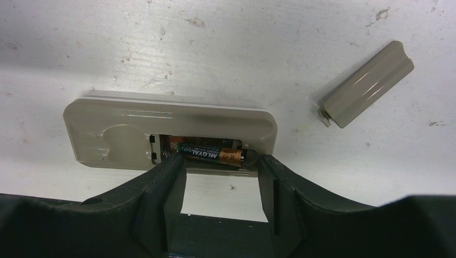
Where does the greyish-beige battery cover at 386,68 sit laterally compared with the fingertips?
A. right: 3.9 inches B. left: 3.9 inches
A

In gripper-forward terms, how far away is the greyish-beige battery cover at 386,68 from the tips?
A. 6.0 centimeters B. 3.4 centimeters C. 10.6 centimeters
B

